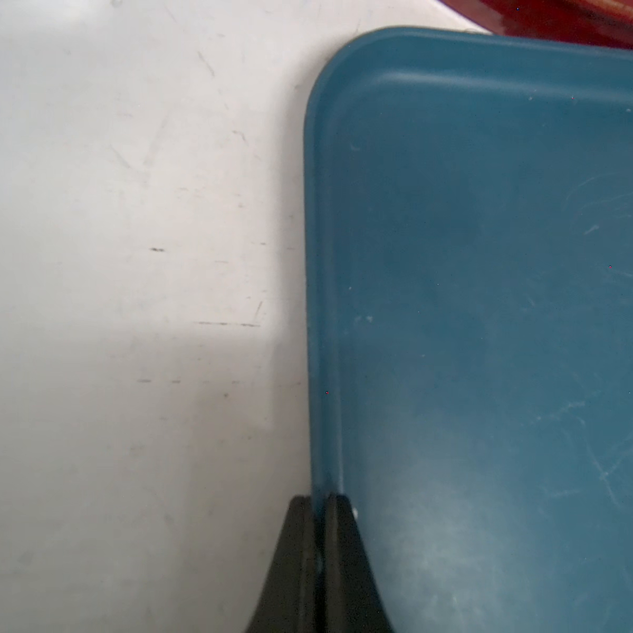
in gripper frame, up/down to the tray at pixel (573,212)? up: 6.2 cm
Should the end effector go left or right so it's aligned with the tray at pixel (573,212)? right
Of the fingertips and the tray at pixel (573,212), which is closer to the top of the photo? the tray at pixel (573,212)
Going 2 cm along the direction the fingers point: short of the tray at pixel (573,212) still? yes
